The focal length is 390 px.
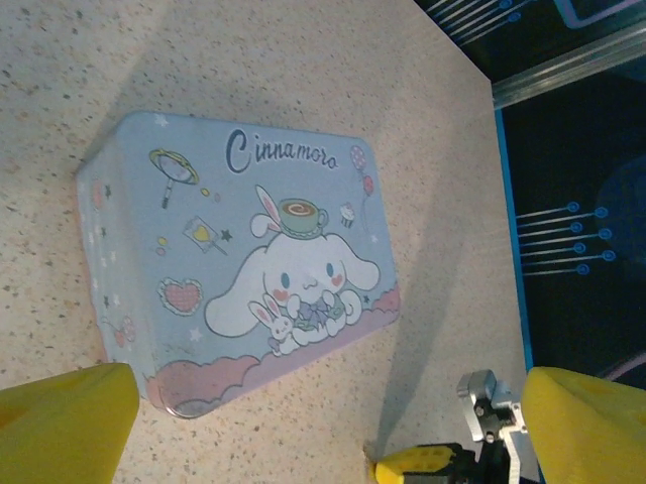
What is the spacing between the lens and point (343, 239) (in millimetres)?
240

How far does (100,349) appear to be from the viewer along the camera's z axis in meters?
0.203

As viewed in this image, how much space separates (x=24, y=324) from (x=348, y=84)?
0.343m

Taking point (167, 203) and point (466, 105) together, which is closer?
point (167, 203)

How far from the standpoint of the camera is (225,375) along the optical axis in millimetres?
170

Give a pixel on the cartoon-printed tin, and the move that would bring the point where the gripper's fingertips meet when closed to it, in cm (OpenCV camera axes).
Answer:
(243, 253), offset (-3.9, -2.8, 9.3)

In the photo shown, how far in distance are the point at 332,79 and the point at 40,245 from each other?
0.293 m

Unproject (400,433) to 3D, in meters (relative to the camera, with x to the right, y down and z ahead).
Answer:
(0.074, 0.183, 0.373)

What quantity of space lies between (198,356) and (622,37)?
82.0 cm

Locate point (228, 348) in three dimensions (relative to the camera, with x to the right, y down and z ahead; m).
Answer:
(-0.042, 0.047, 0.173)

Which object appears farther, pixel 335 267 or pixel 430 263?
pixel 430 263

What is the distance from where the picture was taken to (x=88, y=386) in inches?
3.03

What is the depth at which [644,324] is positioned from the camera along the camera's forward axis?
0.596m

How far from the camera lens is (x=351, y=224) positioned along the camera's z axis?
0.815 feet

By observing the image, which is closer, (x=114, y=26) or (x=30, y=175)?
(x=30, y=175)

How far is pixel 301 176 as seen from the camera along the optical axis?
222 mm

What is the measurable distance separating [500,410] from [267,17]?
0.357 m

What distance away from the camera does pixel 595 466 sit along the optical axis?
7.0cm
